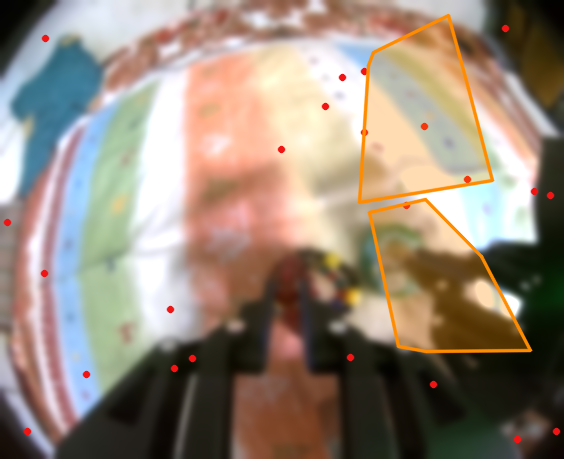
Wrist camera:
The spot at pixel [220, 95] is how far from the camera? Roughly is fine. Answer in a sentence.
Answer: The z-distance from the camera to the spot at pixel [220, 95] is 11 inches.
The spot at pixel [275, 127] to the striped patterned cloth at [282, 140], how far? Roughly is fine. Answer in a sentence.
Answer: Between the spot at pixel [275, 127] and the striped patterned cloth at [282, 140], the distance is 1 inch.
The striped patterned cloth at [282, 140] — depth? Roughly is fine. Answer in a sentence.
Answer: The striped patterned cloth at [282, 140] is at a depth of 9 inches.
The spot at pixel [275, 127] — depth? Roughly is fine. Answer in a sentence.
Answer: Relative to the camera, the spot at pixel [275, 127] sits at a depth of 10 inches.
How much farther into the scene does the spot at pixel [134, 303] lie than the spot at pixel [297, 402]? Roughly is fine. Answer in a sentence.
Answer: The spot at pixel [134, 303] is more remote from the camera than the spot at pixel [297, 402] by 1 inch.
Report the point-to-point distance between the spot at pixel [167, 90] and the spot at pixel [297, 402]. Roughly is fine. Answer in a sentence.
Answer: Between the spot at pixel [167, 90] and the spot at pixel [297, 402], the distance is 19 inches.
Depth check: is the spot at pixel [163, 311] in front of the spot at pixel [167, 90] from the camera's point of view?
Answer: Yes
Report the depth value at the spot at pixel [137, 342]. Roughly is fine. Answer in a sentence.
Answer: The spot at pixel [137, 342] appears at a camera distance of 6 inches.
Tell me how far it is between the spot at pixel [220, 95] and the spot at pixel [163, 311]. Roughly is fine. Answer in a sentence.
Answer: From the spot at pixel [220, 95] to the spot at pixel [163, 311] it is 12 inches.
